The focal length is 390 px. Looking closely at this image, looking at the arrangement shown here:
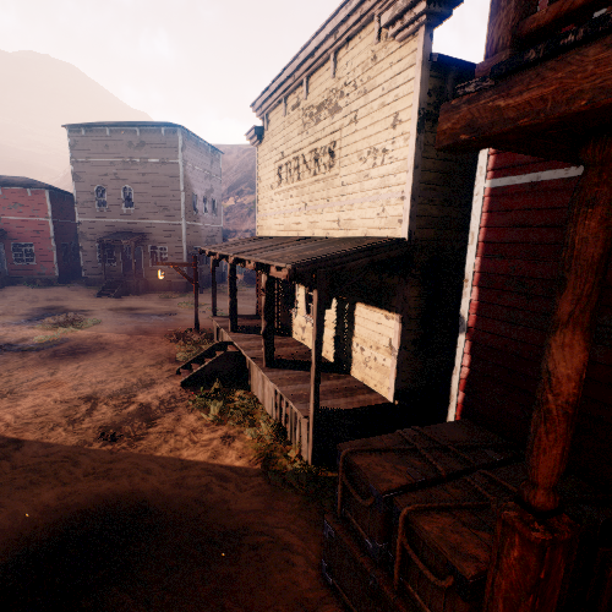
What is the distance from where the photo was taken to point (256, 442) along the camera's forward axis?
8042 mm

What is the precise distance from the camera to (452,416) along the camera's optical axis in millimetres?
6409

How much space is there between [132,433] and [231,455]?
239cm

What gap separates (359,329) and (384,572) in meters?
5.65

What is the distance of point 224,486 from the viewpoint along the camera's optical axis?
6538 millimetres

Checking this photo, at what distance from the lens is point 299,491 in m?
6.44

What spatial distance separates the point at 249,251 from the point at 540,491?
898 cm

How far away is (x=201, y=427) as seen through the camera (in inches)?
340

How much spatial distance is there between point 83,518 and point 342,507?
13.2ft

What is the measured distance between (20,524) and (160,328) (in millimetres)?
12880

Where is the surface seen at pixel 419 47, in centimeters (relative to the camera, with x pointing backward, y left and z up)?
(-688, -191, 431)

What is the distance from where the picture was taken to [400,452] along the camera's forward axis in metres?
4.42

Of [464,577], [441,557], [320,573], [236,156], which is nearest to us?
[464,577]

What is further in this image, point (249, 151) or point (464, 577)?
point (249, 151)

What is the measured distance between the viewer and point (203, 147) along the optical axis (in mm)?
31296

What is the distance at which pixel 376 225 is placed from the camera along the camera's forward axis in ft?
27.0

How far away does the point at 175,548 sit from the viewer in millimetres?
5153

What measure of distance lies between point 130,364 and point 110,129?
70.9 feet

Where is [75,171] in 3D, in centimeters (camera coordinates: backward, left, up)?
(-2860, 1614, 929)

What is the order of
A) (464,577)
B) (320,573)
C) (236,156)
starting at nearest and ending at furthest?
(464,577) → (320,573) → (236,156)

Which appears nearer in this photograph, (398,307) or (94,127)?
(398,307)

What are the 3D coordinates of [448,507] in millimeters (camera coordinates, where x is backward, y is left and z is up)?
(-3438, -1311, -1851)

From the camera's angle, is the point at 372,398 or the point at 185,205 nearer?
the point at 372,398
